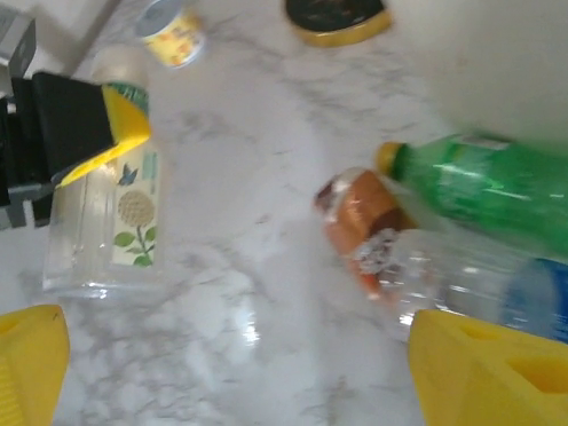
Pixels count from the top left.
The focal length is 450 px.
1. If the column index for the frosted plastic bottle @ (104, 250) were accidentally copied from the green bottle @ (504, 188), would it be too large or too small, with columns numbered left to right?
too large
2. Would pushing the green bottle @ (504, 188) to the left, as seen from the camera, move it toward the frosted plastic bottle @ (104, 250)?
yes
